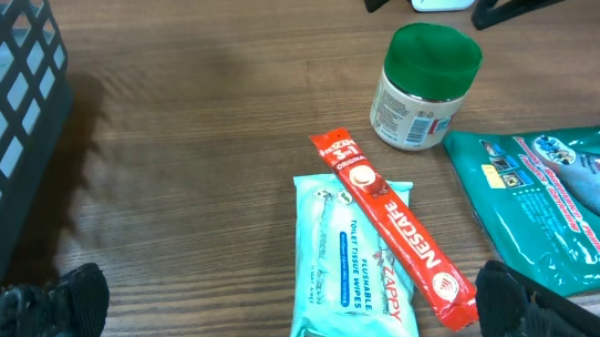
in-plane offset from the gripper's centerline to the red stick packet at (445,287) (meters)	0.09 to the right, 0.08 down
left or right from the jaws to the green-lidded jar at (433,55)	right
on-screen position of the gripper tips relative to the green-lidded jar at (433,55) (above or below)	below
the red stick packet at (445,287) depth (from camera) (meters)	0.20
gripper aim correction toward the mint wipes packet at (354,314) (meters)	0.03 to the right, 0.09 down
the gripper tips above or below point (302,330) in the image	above
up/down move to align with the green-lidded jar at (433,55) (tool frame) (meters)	0.02 up
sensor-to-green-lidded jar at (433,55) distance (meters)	0.25
